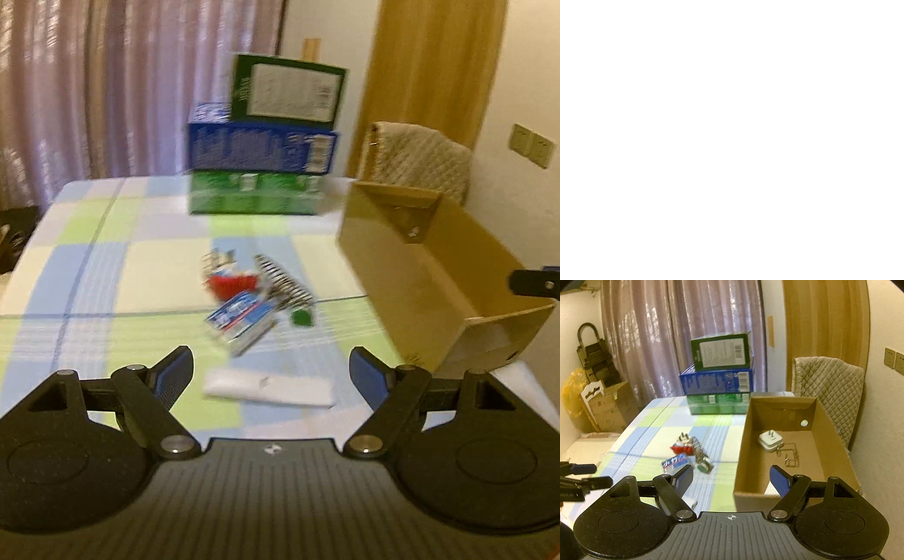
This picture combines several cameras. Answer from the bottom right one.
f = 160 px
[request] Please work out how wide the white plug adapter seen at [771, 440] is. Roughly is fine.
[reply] approximately 6 cm
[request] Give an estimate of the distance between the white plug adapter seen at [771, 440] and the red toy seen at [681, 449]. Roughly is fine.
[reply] approximately 27 cm
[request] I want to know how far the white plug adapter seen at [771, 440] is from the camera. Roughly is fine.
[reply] approximately 46 cm
